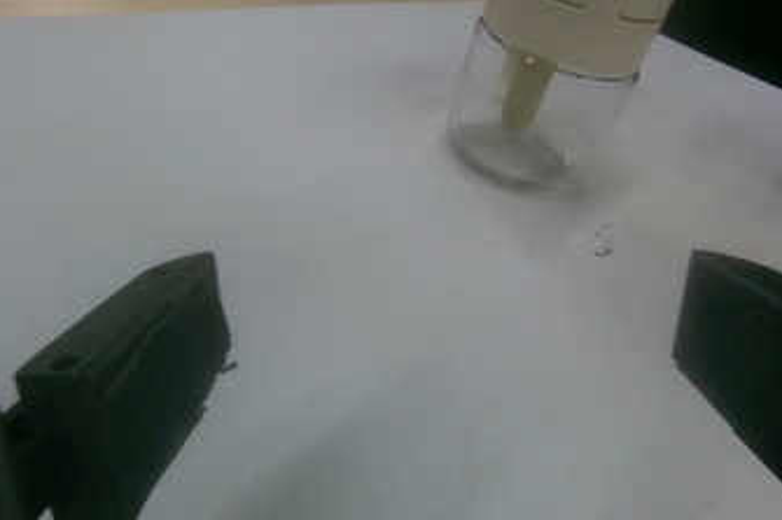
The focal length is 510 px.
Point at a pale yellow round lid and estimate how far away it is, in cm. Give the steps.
Pixel: (575, 12)
Opposite edges: (484, 18), (664, 18)
Apparent span = 664 - 484 = 180 px
Actual span ~ 7.7 cm
Depth = focal length * actual span / apparent span = 510 * 7.7 / 180 = 21.8 cm
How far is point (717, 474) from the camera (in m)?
0.17
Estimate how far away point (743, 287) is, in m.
0.08
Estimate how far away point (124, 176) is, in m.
0.21
